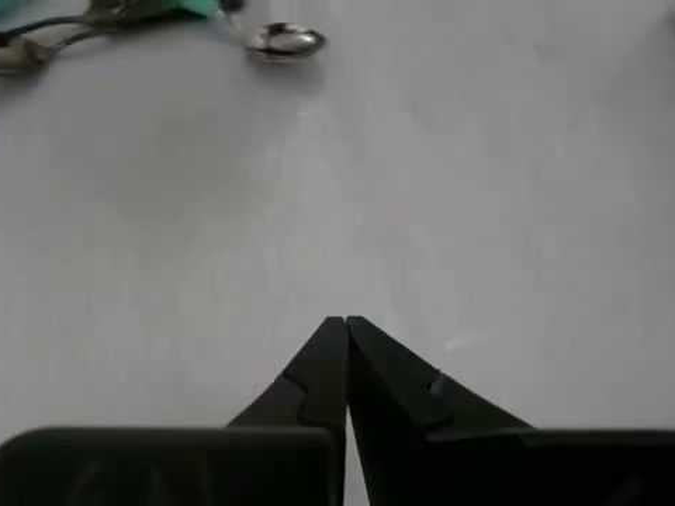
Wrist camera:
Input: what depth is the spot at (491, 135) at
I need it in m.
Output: Its depth is about 0.264 m.
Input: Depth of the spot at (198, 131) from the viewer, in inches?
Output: Maybe 10.2 in.
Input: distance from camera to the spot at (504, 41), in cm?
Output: Depth: 29.6 cm.
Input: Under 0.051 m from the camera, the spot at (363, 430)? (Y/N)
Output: N
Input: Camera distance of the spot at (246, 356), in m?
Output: Around 0.206 m.
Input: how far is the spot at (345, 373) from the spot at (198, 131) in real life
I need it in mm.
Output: Approximately 222 mm.
